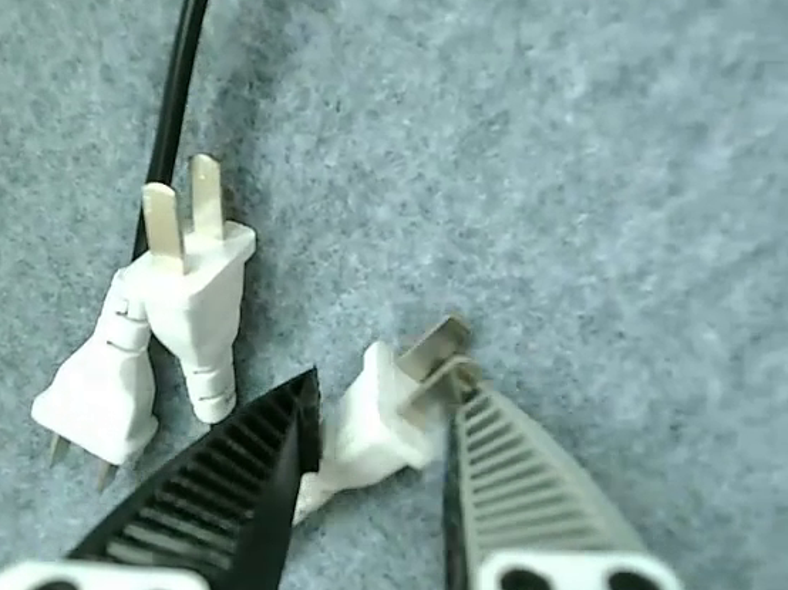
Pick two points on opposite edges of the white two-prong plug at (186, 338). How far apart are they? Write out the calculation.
Real size: about 2.7 cm
Edge pixels: (105, 297), (232, 362)
Size in pixels = sqrt((232 - 105)^2 + (362 - 297)^2) = 143 px
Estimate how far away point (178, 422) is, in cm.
14.2
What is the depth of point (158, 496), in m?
0.090
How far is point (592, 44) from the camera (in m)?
0.095
